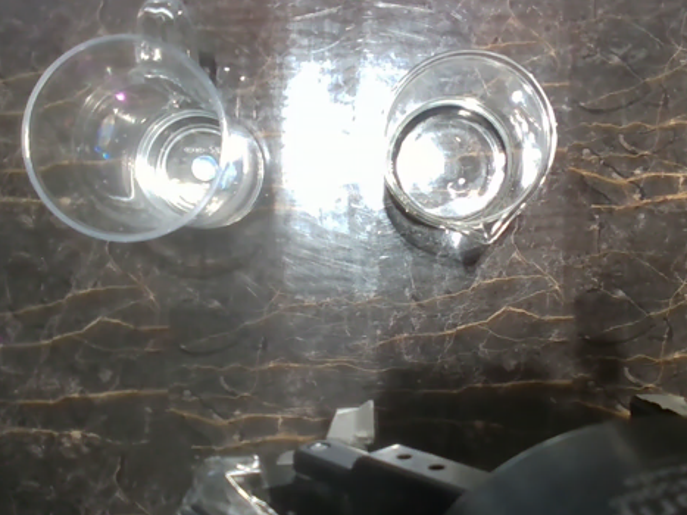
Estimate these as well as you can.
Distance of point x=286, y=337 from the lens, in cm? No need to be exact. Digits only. 43
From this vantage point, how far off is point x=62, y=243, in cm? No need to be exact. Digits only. 44
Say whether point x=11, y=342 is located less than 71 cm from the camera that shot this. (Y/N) Y
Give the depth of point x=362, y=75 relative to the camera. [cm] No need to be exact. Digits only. 42
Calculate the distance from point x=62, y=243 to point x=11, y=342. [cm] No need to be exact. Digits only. 7
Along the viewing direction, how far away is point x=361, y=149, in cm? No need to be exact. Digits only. 42
